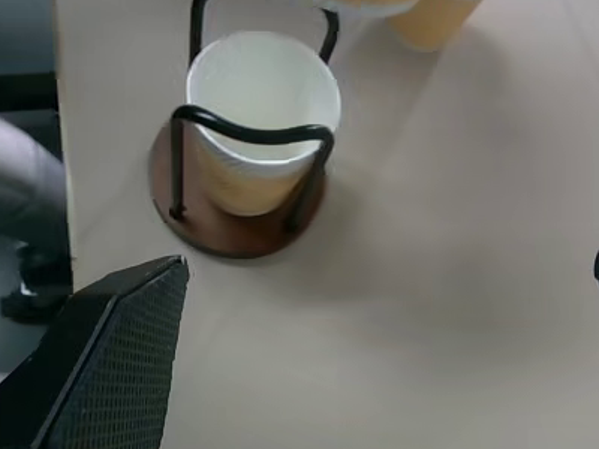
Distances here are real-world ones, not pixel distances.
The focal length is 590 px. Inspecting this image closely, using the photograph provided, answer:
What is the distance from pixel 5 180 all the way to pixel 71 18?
0.651 feet

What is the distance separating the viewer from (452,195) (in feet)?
1.280

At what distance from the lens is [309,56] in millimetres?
280

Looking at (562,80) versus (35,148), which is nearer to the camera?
(562,80)

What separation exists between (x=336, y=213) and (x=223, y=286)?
83 millimetres

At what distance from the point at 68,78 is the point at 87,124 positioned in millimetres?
35

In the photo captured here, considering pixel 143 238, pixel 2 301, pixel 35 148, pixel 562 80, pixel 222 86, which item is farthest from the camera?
pixel 2 301

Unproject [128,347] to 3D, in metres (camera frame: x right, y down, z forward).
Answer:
(-0.022, 0.016, 0.079)

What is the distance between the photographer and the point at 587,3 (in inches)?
18.56

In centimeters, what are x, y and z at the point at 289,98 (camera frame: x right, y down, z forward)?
(-0.4, -6.1, 28.1)

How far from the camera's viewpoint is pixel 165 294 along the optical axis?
95 millimetres

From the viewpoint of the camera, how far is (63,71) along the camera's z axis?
36.9 centimetres

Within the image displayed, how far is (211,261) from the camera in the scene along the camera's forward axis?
1.133 ft

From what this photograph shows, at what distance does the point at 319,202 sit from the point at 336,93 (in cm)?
10.8

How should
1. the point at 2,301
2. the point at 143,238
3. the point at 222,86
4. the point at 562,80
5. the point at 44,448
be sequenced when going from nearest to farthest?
the point at 44,448
the point at 222,86
the point at 143,238
the point at 562,80
the point at 2,301

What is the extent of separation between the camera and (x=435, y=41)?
1.372 feet

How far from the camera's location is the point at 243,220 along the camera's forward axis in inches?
13.76

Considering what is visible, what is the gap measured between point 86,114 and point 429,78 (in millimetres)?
234

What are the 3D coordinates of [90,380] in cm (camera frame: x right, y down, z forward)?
(-2.4, 1.8, 6.9)

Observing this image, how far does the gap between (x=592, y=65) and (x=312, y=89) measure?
29.3cm

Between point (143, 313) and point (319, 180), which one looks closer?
point (143, 313)

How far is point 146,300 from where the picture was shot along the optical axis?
8.7 cm
